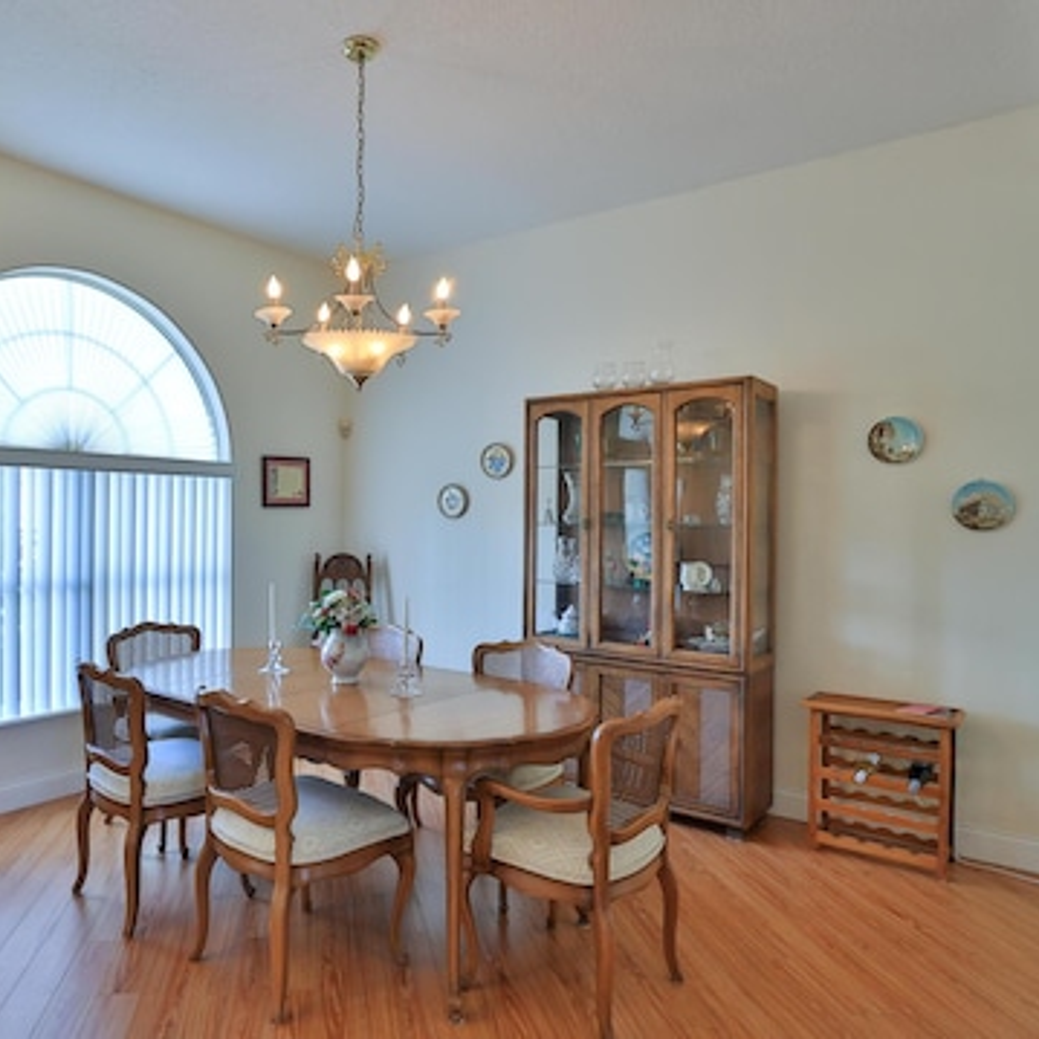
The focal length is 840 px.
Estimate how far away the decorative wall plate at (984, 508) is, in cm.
340.0
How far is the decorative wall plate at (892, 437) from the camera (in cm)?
359.4
